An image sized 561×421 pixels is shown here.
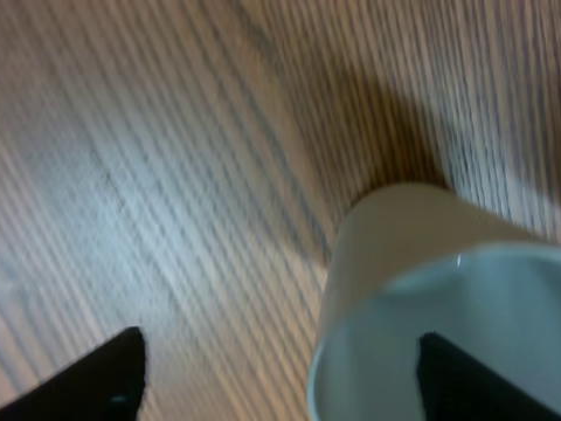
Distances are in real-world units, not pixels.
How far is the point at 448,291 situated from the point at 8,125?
0.645 feet

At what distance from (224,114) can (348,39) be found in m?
0.05

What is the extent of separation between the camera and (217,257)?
0.17m

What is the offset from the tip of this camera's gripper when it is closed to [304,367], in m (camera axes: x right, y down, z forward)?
(0.012, 0.045, 0.094)

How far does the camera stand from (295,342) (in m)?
0.18

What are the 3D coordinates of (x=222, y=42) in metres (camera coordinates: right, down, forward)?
(-0.022, -0.063, 0.142)

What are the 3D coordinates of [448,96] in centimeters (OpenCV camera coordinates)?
(6.3, -4.3, 14.1)

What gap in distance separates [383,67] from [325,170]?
4.4 cm

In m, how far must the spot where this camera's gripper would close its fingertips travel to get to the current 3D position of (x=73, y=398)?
0.05

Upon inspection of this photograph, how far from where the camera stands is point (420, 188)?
0.473ft

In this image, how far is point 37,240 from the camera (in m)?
0.18

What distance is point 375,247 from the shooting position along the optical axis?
0.10 metres

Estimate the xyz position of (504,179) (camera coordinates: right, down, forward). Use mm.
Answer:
(89, -12, 149)

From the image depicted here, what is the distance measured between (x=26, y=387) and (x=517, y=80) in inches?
11.06

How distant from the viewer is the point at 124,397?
8.3 cm

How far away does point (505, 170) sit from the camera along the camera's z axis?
0.485ft

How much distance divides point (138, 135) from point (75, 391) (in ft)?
0.37

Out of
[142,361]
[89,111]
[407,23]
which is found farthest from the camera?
[89,111]

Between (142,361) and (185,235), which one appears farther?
(185,235)

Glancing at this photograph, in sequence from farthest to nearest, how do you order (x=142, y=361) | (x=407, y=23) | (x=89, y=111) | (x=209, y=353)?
1. (x=209, y=353)
2. (x=89, y=111)
3. (x=407, y=23)
4. (x=142, y=361)

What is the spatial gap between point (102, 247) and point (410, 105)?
14.7 cm

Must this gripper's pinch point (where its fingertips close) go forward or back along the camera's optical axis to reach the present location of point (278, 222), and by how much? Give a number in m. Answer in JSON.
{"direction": "forward", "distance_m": 0.069}

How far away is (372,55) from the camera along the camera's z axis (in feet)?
0.46

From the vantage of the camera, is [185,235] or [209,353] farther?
[209,353]

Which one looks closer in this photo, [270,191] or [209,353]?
[270,191]

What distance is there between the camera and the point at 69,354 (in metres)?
0.20

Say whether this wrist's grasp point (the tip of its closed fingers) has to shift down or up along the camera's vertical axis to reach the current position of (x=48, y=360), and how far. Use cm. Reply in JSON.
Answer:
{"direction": "down", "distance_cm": 4.6}
